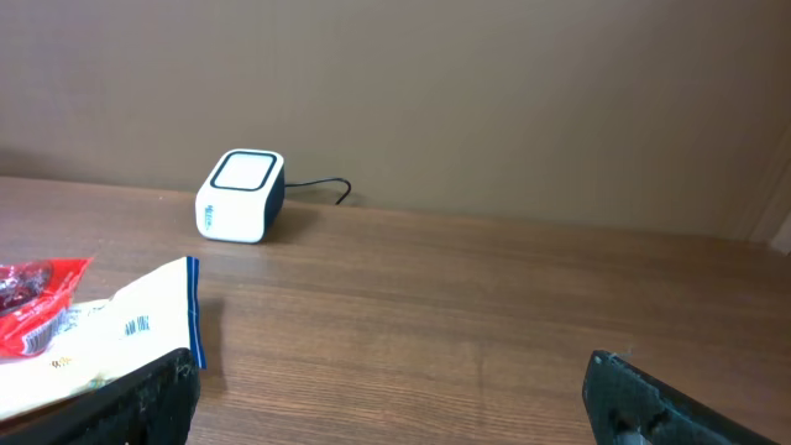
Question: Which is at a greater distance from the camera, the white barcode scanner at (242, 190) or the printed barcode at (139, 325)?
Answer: the white barcode scanner

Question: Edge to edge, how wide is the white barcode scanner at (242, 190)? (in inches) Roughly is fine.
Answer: 4 in

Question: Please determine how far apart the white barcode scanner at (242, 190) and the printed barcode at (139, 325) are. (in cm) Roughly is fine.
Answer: 23 cm

